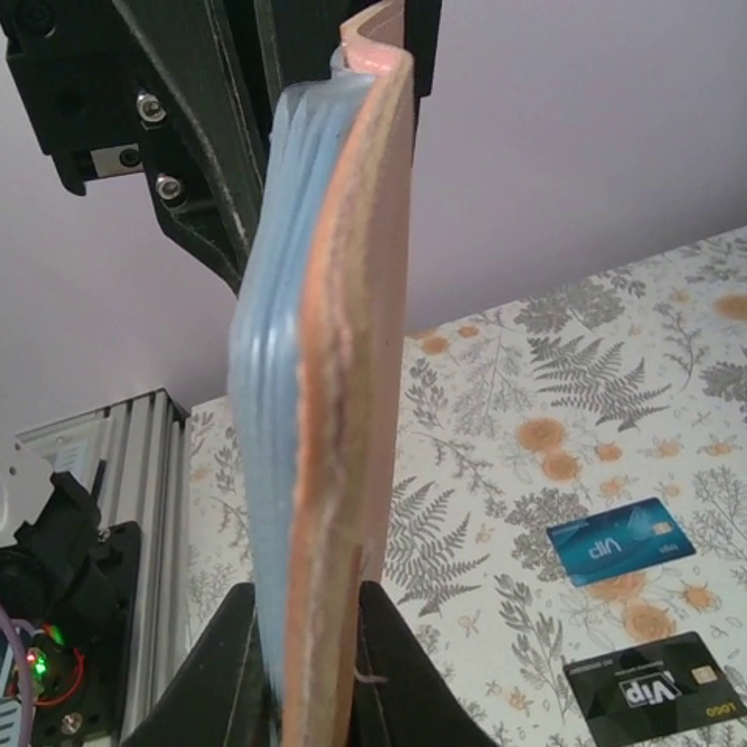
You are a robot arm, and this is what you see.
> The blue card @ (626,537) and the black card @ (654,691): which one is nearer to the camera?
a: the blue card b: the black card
b: the black card
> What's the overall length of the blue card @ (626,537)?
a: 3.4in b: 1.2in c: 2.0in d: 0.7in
a: 3.4in
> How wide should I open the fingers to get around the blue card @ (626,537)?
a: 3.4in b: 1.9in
b: 1.9in
